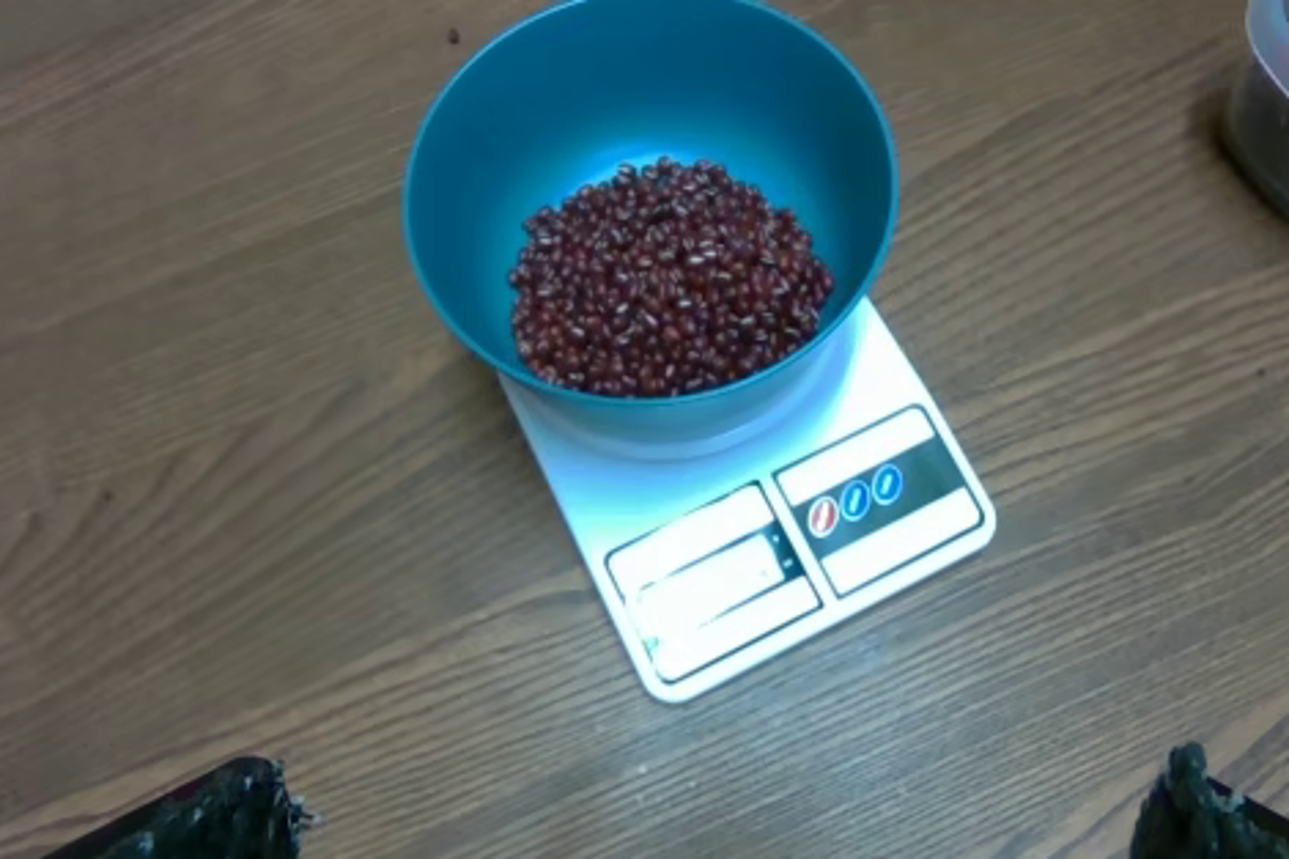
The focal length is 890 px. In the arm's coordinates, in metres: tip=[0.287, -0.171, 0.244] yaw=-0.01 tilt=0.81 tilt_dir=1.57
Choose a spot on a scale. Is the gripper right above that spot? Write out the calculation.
Scale: at (758, 525)
Where the gripper would land: (729, 823)
Error right in the image ≈ 0.011 m
Error up in the image ≈ 0.109 m
Image right, in the arm's axes = (cos(yaw), sin(yaw)) = (cos(-0.01), sin(-0.01)) = (1.000, -0.010)
Image up, in the arm's axes = (-sin(yaw), cos(yaw)) = (0.010, 1.000)
Move = error right × image right + error up × image up = 0.011 × (1.000, -0.010) + 0.109 × (0.010, 1.000) = (0.012, 0.109) m
Target = tip + move = (0.287, -0.171) + (0.012, 0.109) = (0.299, -0.062) m
Length of the move = √(0.012² + 0.109²) = 0.110 m
Lined up (within 0.02 m)? 0.110 ≥ 0.02, so no
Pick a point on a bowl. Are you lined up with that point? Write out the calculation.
Bowl: at (618, 83)
Where the gripper would land: (729, 823)
Error right in the image ≈ -0.046 m
Error up in the image ≈ 0.275 m
Image right, in the arm's axes = (cos(yaw), sin(yaw)) = (cos(-0.01), sin(-0.01)) = (1.000, -0.010)
Image up, in the arm's axes = (-sin(yaw), cos(yaw)) = (0.010, 1.000)
Move = error right × image right + error up × image up = -0.046 × (1.000, -0.010) + 0.275 × (0.010, 1.000) = (-0.043, 0.275) m
Target = tip + move = (0.287, -0.171) + (-0.043, 0.275) = (0.244, 0.104) m
Length of the move = √((-0.043)² + 0.275²) = 0.278 m
Lined up (within 0.02 m)? 0.278 ≥ 0.02, so no
